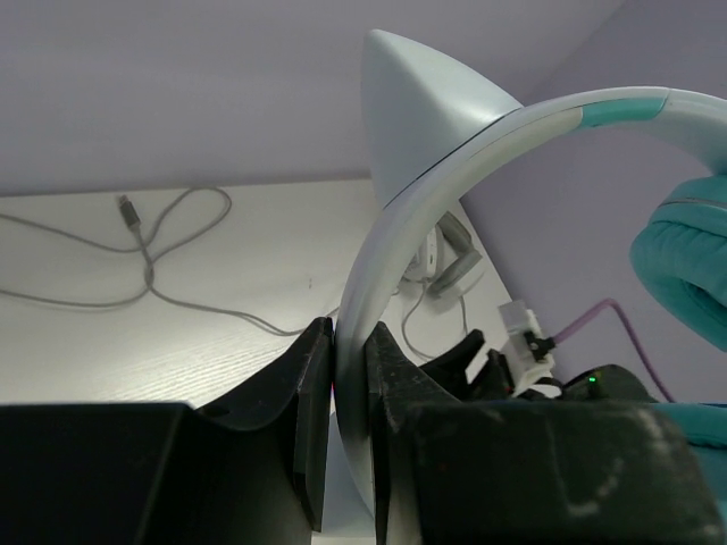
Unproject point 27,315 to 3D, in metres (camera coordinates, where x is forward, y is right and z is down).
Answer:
(0.476, -0.367, 0.039)

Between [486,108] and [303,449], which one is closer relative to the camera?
[303,449]

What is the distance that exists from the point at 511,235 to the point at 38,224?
804mm

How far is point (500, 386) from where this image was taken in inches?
16.05

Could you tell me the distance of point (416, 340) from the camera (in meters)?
0.750

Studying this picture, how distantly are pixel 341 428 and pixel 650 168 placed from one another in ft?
2.563

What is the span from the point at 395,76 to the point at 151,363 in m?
0.500

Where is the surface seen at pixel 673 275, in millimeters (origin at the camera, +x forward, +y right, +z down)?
(142, 99, -1)

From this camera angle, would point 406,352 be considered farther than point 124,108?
Yes

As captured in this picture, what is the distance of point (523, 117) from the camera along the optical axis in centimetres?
11.2

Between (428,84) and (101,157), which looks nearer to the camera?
(428,84)

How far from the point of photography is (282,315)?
2.100 feet

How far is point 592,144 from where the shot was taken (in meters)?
0.774

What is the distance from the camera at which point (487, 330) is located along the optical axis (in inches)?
33.55

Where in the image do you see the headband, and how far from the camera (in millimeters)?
[454, 148], 113 millimeters

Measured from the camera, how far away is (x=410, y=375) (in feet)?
0.310

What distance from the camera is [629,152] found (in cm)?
73.1

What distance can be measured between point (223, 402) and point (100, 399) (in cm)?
48.8
